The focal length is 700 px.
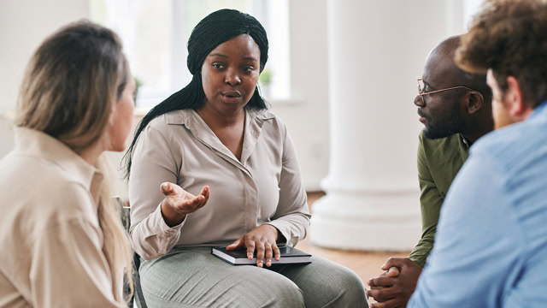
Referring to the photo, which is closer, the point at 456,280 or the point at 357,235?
the point at 456,280

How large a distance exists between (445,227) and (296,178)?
121 centimetres

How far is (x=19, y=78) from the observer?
139 centimetres

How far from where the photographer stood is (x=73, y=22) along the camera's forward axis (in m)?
1.36

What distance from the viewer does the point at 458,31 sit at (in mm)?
5789

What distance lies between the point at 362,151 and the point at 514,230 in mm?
3342

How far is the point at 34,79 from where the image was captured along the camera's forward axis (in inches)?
50.7

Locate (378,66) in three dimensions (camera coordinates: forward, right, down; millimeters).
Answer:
(4324, 648, -542)

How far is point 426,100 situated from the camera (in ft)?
6.81

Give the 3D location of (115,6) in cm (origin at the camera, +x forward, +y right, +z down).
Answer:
(650, -147, -137)

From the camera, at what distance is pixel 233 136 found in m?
2.23

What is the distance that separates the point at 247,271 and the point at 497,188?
98 cm

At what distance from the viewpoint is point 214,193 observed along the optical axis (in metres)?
2.08

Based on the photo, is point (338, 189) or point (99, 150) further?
point (338, 189)

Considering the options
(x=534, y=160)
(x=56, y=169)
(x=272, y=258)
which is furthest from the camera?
(x=272, y=258)

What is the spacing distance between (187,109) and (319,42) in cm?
471

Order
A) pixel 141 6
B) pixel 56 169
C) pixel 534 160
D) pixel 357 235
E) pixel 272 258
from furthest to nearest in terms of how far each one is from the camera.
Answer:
1. pixel 141 6
2. pixel 357 235
3. pixel 272 258
4. pixel 56 169
5. pixel 534 160

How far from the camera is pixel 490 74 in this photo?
1.24 meters

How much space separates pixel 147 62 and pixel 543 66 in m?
5.83

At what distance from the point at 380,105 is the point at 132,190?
2571 mm

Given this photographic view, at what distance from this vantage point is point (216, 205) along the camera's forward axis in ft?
6.81

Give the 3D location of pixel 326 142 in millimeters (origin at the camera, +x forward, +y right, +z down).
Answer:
(6914, 520, -114)

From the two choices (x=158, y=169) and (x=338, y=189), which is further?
(x=338, y=189)
